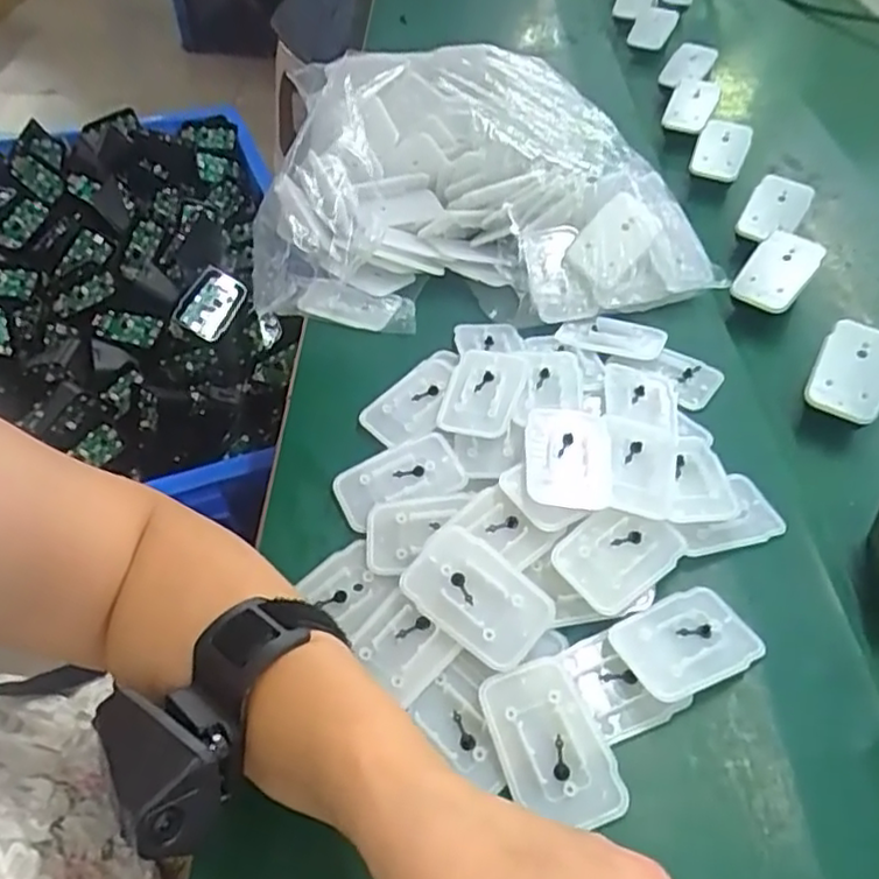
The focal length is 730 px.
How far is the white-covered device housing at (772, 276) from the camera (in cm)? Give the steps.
Opposite edges: (801, 236), (752, 306)
Real size ≈ 6.0 cm
Size in the image = √((801 - 752)² + (306 - 236)²) = 85 px
Distance = focal length × real size / size in the image = 730 × 6.0 / 85 = 51.5 cm
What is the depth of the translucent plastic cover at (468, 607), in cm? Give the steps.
Opposite edges: (422, 549), (534, 644)
Real size ≈ 7.0 cm
Size in the image = √((534 - 422)² + (644 - 549)²) = 147 px
Distance = focal length × real size / size in the image = 730 × 7.0 / 147 = 34.8 cm
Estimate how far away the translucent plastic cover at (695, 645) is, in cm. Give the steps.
Opposite edges: (632, 672), (739, 616)
Real size ≈ 5.6 cm
Size in the image = √((739 - 632)² + (672 - 616)²) = 121 px
Distance = focal length × real size / size in the image = 730 × 5.6 / 121 = 33.8 cm
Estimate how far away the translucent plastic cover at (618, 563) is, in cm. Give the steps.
Opposite edges: (583, 598), (671, 524)
Real size ≈ 5.7 cm
Size in the image = √((671 - 583)² + (598 - 524)²) = 115 px
Distance = focal length × real size / size in the image = 730 × 5.7 / 115 = 36.2 cm
